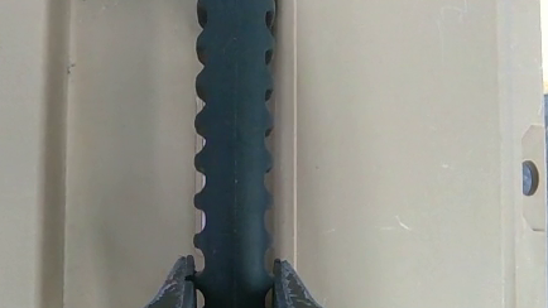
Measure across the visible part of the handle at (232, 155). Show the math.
Real span ≈ 2.0 cm
Edge pixels: (195, 155), (268, 156)
Span in the image = √((268 − 195)² + (156 − 155)²) = 73 px
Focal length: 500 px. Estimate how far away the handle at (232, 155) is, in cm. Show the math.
Depth = focal length × real span ÷ span in the image = 500 × 2.0 ÷ 73 = 13.7 cm
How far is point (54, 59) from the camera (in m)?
0.164
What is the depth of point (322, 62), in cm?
16.7
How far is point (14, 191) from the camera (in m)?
0.158
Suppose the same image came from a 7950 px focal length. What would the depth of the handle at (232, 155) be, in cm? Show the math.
Depth = focal length × real span ÷ span in the image = 7950 × 2.0 ÷ 73 = 217.8 cm
